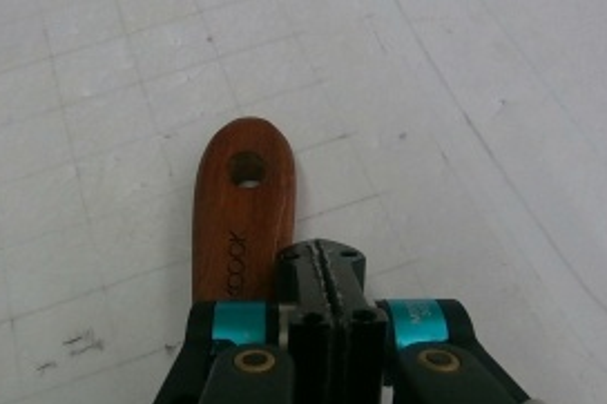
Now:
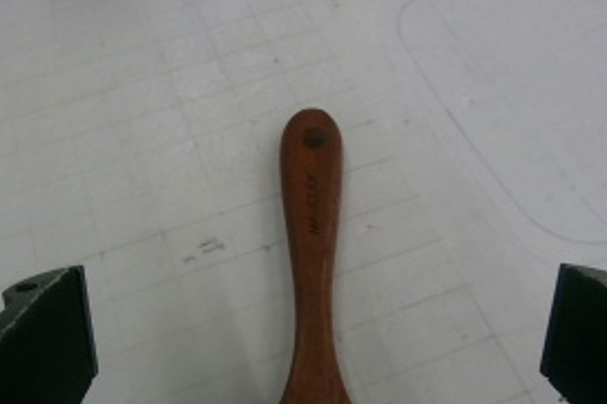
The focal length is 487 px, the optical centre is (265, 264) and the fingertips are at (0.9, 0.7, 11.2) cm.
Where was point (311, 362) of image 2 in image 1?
out of view
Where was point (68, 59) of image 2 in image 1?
out of view
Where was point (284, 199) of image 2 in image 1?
[193, 272]
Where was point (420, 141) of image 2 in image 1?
[423, 168]
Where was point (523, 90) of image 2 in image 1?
[586, 85]
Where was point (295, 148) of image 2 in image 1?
[216, 186]
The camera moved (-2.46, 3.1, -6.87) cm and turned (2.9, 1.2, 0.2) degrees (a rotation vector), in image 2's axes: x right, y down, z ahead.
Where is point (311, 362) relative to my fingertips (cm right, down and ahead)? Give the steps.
Match in image 1: out of view, so can't triangulate
Estimated depth ≈ 14.9 cm
Right of the camera = (x − centre x) × depth ÷ focal length = (311 − 265) × 14.9 ÷ 487 = 1.4 cm
Down from the camera = (y − centre y) × depth ÷ focal length = (362 − 264) × 14.9 ÷ 487 = 3.0 cm
Offset = (right, down, depth) − fingertips = (1.4, 3.0, 14.9) − (0.9, 0.7, 11.2) = (0.5, 2.3, 3.7) cm
Between the fingers? no
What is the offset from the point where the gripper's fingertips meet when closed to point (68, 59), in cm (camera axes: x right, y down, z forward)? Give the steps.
Match in image 1: out of view, so can't triangulate
Estimated depth ≈ 22.2 cm
Right of the camera ≈ -9.1 cm
Down from the camera ≈ -9.5 cm
Offset = (right, down, depth) − fingertips = (-9.1, -9.5, 22.2) − (0.9, 0.7, 11.2) = (-10.0, -10.2, 11.0) cm
Between the fingers? no
